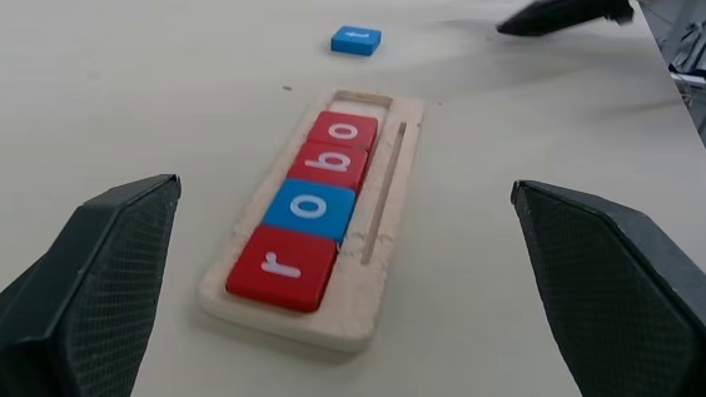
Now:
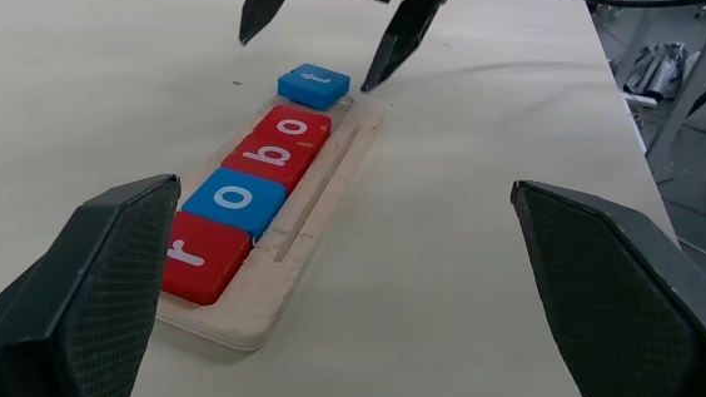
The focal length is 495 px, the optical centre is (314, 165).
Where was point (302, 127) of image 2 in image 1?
[352, 130]
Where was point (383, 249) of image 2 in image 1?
[445, 248]
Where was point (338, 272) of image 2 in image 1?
[403, 271]
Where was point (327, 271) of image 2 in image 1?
[392, 270]
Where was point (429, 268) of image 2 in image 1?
[492, 265]
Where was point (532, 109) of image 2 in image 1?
[582, 100]
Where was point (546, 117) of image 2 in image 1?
[597, 107]
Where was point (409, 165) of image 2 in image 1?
[463, 163]
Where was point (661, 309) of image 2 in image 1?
on the gripper
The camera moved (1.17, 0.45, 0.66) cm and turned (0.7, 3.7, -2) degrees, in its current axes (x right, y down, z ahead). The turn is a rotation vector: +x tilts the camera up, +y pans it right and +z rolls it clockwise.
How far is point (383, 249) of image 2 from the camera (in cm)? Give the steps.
Same point in image 1: (445, 248)
Lens distortion: small
Without the rotation = (445, 248) rotated by (-0.7, -3.7, 2) degrees = (409, 257)
Disparity in x = 409 - 383 = 26 px
Pixels from centre = 409 - 314 = 95 px
Depth = (focal length · move right - pixels from centre · move ahead) / disparity = (495 · 1.17 - 95 · 0.66) / 26 = (579.15 - 62.7) / 26 = 516.45 / 26 = 19.9 cm
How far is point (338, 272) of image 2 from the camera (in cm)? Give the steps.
Same point in image 1: (403, 271)
Lens distortion: small
Without the rotation = (403, 271) rotated by (-0.7, -3.7, 2) degrees = (367, 279)
Disparity in x = 367 - 338 = 29 px
Pixels from centre = 367 - 314 = 53 px
Depth = (focal length · move right - pixels from centre · move ahead) / disparity = (495 · 1.17 - 53 · 0.66) / 29 = (579.15 - 34.98) / 29 = 544.17 / 29 = 18.8 cm
